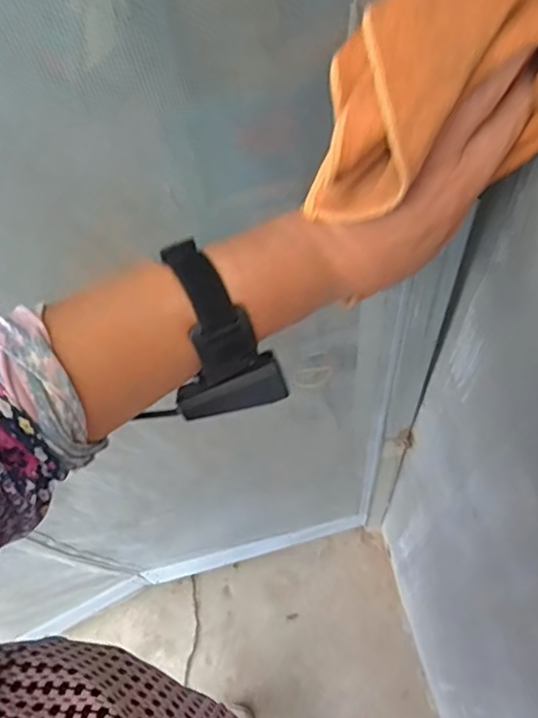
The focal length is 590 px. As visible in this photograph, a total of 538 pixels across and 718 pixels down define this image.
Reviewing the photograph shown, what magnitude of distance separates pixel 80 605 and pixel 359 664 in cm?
56.8

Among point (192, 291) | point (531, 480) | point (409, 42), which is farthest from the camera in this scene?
point (531, 480)

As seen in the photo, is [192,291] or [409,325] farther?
[409,325]

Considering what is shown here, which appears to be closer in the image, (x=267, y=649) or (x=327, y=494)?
(x=327, y=494)

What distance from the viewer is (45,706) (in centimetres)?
24.9

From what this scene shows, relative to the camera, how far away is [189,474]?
75.7cm

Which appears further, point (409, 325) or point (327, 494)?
point (327, 494)

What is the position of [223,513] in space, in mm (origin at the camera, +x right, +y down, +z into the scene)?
(-76, 256, 956)

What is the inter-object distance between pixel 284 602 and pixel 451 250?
0.978 meters

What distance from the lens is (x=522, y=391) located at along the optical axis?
0.451 meters

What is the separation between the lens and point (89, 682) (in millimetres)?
259

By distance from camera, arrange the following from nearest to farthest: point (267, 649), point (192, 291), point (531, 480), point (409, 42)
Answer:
point (409, 42), point (192, 291), point (531, 480), point (267, 649)

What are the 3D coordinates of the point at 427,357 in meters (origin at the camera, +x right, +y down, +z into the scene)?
(0.169, -0.001, 0.629)

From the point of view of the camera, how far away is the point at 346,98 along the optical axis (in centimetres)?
29.7

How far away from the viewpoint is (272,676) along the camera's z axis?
1.176m

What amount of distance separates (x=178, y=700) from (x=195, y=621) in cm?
103.4

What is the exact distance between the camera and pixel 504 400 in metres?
0.496

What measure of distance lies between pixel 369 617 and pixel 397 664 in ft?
0.336

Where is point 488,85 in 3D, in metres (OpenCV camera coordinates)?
(0.107, -0.132, 0.294)

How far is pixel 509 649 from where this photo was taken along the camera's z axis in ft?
2.023

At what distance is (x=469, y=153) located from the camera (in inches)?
12.54

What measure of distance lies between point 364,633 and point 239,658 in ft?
0.868

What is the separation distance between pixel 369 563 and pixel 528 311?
37.90 inches
